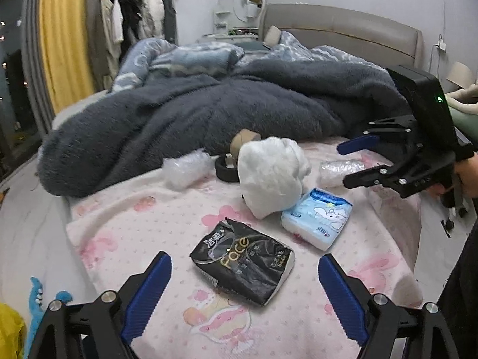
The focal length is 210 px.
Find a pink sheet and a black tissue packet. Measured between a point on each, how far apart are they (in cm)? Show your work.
Pink sheet: pixel (163, 211), depth: about 22.2 cm
Black tissue packet: pixel (243, 265), depth: about 15.5 cm
Difference across the image: about 9.7 cm
Depth difference = 22.2 - 15.5 = 6.7 cm
Total distance = sqrt(difference across the image^2 + depth difference^2) = sqrt(9.7^2 + 6.7^2) = 11.8 cm
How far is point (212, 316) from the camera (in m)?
0.144
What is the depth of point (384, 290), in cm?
13.7
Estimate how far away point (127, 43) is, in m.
1.167
